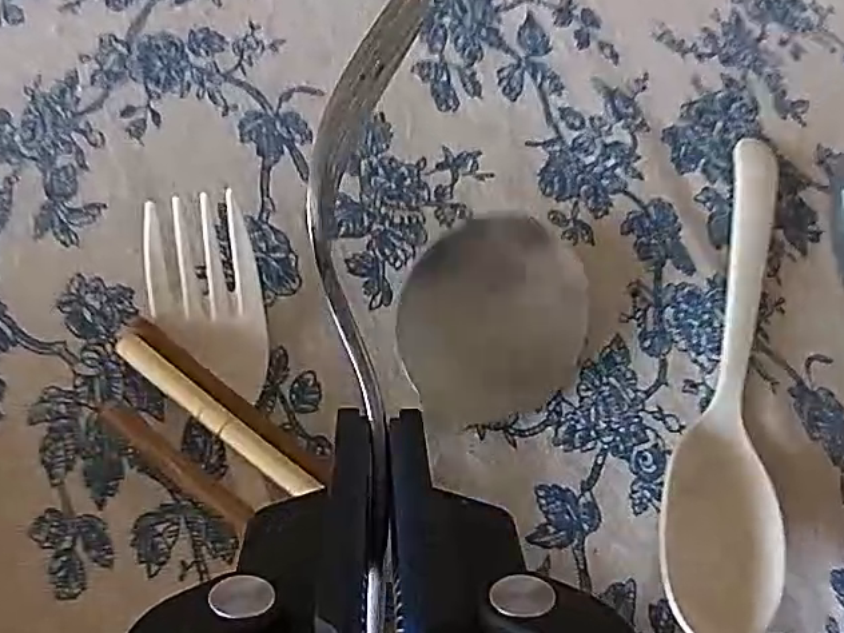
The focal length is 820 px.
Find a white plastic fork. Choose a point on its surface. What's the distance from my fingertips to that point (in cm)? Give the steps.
Where the fingertips would meet: pixel (377, 444), depth ≈ 13.1 cm
White plastic fork: pixel (221, 319), depth ≈ 17.8 cm
Forward = object depth − fingertip depth = 17.8 − 13.1 = 4.7 cm
Right of the fingertips ≈ -3.5 cm
Down from the fingertips ≈ -1.5 cm
Distance = √(forward² + right² + down²) = √(4.7² + (-3.5)² + (-1.5)²) = 6.0 cm
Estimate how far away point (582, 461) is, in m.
0.18
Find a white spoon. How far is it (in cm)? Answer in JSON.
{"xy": [725, 542], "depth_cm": 16.3}
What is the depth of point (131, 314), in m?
0.18
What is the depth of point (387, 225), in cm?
20.4
